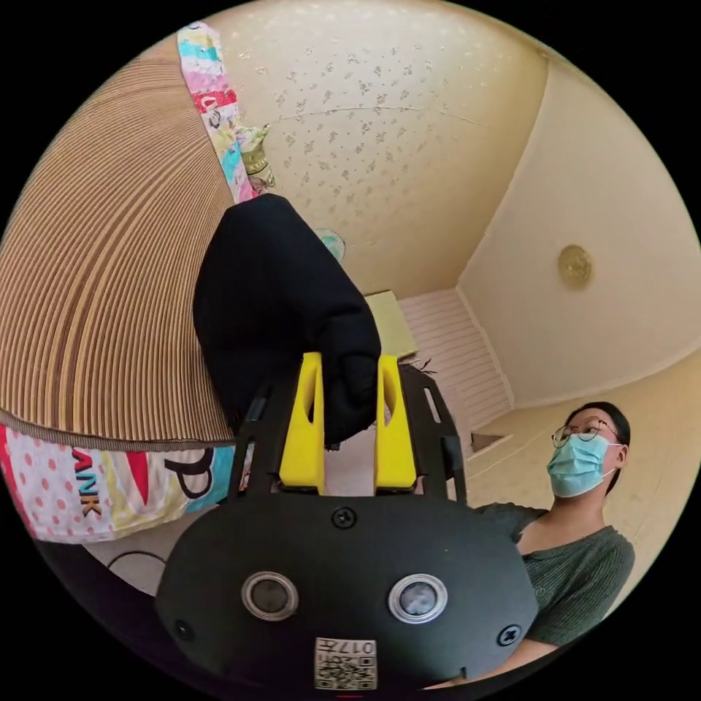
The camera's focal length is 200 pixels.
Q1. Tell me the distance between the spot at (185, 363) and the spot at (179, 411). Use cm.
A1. 7.7

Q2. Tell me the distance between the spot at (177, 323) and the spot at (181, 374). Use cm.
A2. 8.2

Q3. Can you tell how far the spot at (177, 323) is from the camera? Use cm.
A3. 24.7

